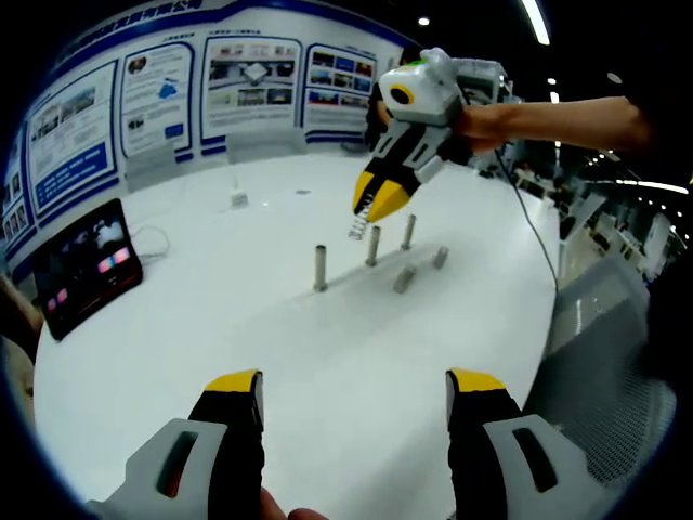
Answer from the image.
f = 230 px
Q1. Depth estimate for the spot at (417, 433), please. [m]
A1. 0.142 m

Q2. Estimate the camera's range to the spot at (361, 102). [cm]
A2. 221.0 cm

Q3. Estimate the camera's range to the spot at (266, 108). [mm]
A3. 1660 mm

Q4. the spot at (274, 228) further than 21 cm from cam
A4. Yes

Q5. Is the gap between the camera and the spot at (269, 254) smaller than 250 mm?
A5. No

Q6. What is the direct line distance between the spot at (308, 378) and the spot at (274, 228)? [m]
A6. 0.286 m

